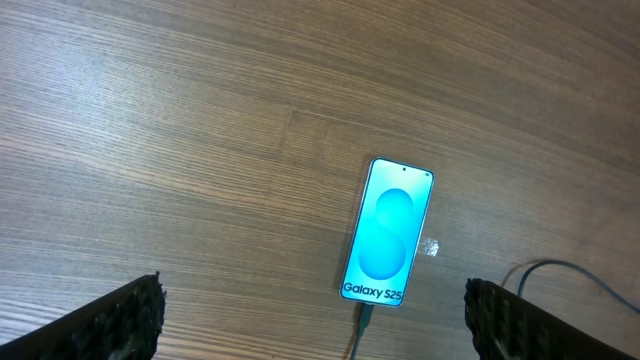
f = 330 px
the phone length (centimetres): 14.5
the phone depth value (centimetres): 32.8
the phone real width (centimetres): 6.9
